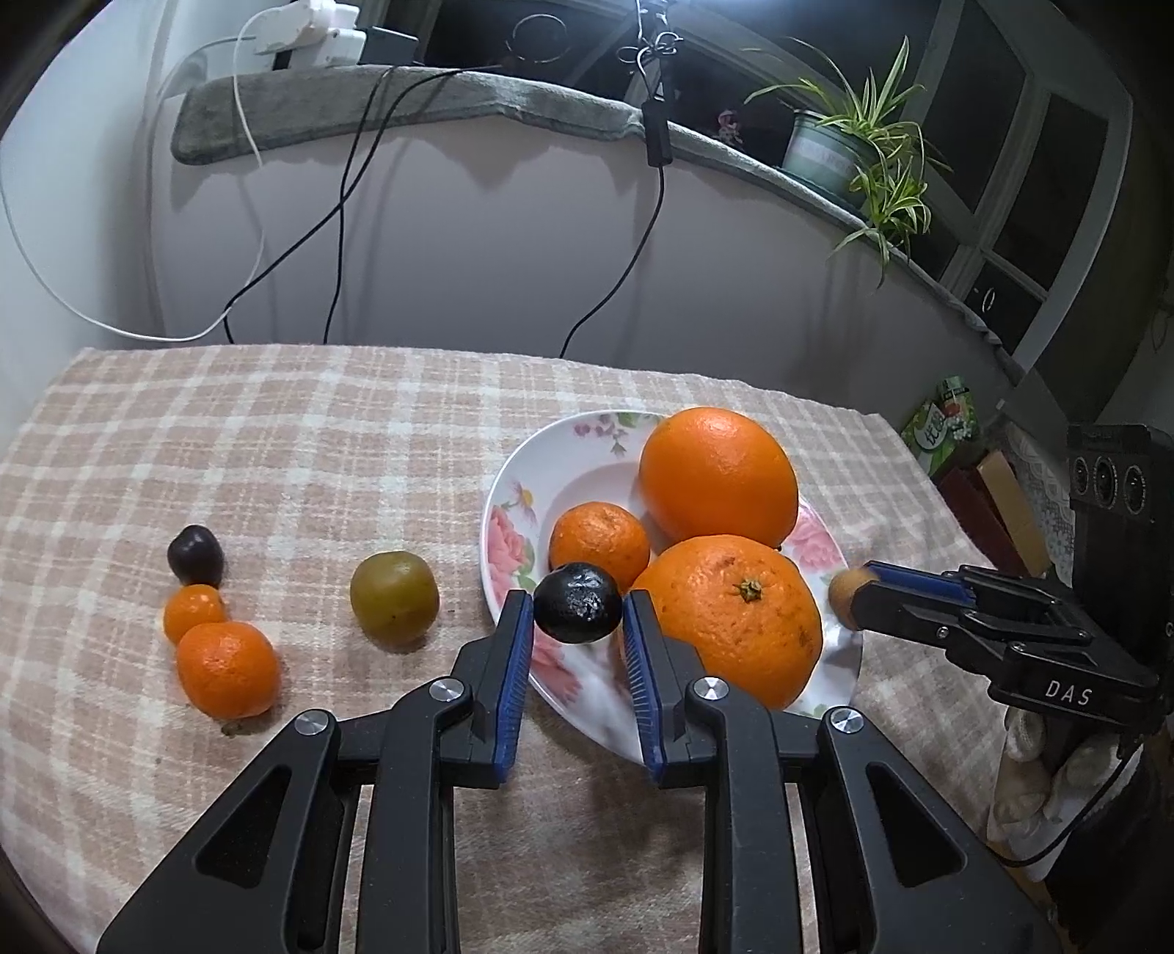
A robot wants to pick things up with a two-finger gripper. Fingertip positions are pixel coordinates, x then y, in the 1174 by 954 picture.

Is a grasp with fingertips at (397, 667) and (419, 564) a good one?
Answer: Yes

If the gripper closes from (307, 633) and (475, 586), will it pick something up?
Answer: No

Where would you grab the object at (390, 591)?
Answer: [[378, 537], [415, 696]]

